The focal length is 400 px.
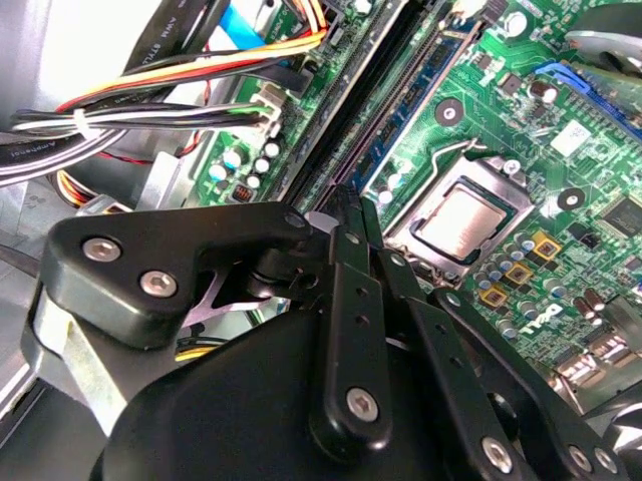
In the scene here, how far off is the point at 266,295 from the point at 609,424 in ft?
0.60

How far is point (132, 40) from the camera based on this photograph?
0.575 ft

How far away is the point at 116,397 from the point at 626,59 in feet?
0.49

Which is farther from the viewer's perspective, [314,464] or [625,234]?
[625,234]

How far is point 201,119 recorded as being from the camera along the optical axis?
0.430 feet

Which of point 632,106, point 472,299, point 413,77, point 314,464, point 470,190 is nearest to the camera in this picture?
point 314,464

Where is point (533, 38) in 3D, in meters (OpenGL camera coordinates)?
(0.083, 0.077, -0.152)

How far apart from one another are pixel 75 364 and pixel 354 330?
0.05 meters

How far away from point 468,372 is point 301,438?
0.139 feet

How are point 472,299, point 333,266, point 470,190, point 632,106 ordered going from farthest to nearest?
point 472,299 → point 470,190 → point 632,106 → point 333,266

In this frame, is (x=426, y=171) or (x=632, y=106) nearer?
(x=632, y=106)

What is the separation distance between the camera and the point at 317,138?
0.16 metres

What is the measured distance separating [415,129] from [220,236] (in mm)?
112

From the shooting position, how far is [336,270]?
10.1 cm

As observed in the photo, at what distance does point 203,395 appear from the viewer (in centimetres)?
6.2

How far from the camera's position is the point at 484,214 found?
18.7cm

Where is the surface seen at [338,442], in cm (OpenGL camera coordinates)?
(0.3, -3.2, -6.1)

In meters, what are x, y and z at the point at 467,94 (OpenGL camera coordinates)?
(0.062, 0.059, -0.164)

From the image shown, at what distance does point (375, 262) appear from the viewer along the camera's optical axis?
0.13m

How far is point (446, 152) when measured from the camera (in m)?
0.18

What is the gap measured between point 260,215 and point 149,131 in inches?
4.60

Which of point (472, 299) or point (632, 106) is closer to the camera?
point (632, 106)

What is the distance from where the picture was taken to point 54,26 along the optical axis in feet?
0.57
